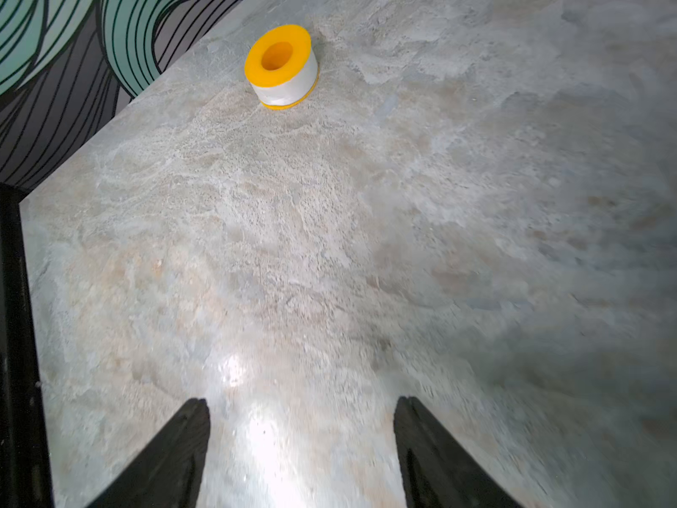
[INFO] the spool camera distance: 237 millimeters
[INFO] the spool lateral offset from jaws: 16 millimeters left
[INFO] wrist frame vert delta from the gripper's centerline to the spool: 113 millimeters up
